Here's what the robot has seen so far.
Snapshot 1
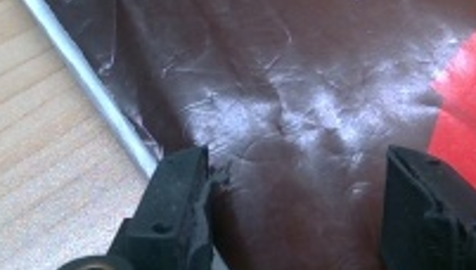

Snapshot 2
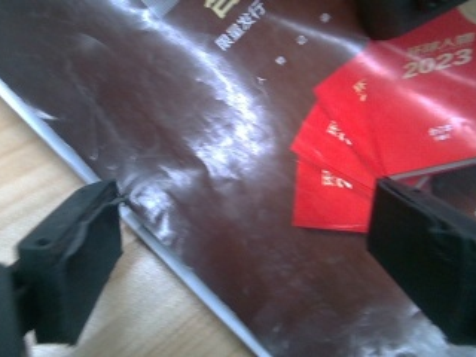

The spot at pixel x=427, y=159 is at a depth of 13 centimeters.
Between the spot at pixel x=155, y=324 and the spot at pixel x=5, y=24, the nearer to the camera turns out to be the spot at pixel x=155, y=324.
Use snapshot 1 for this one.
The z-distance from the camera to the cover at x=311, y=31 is 13 centimeters.
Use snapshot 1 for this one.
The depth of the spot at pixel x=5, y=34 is 14 centimeters.
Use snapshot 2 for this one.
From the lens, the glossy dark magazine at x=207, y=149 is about 12 centimeters away.
